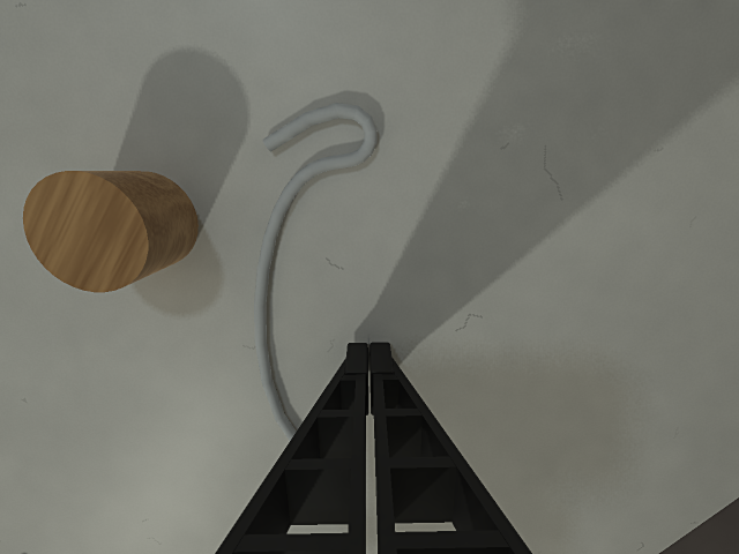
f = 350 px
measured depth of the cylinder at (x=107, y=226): 103 millimetres
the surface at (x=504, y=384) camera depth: 154 millimetres
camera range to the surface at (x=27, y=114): 124 millimetres
